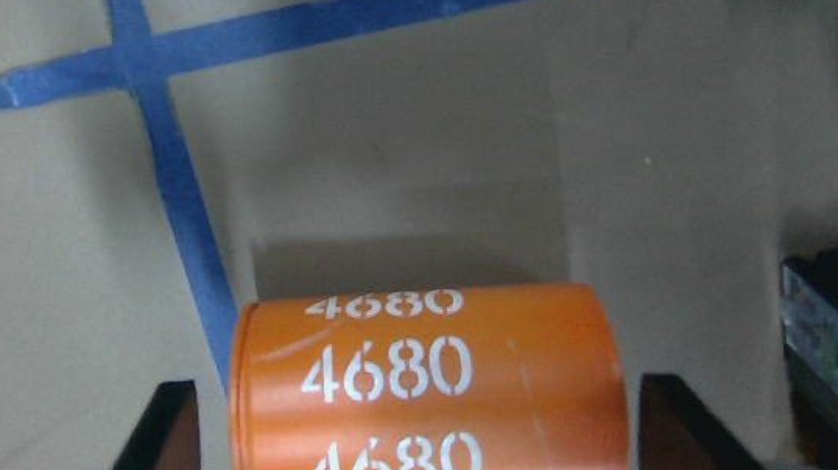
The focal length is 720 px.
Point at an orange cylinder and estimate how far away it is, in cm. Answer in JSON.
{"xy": [474, 396], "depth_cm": 14.4}
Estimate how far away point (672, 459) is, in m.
0.13
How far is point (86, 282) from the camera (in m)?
0.18
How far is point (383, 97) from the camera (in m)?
0.17
